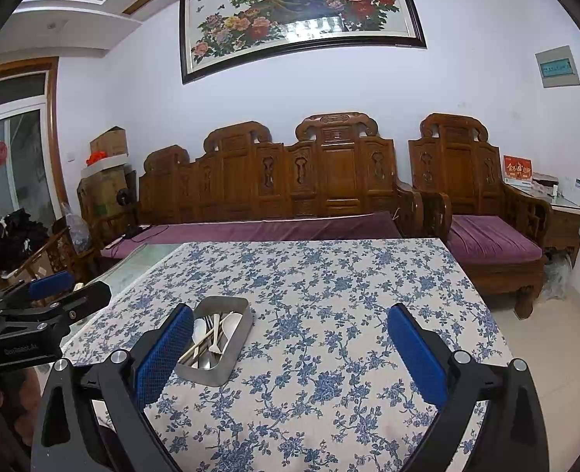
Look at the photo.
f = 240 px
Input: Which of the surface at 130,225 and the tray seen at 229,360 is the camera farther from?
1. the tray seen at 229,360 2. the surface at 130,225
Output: 2. the surface at 130,225
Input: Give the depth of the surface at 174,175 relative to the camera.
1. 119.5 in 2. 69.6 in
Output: 2. 69.6 in
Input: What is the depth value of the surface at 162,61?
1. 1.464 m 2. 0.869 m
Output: 1. 1.464 m
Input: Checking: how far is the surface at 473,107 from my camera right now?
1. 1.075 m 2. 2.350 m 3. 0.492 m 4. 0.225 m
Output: 1. 1.075 m
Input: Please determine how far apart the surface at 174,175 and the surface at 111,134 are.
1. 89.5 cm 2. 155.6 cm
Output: 1. 89.5 cm
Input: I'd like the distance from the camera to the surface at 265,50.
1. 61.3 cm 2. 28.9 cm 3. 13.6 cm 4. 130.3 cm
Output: 4. 130.3 cm
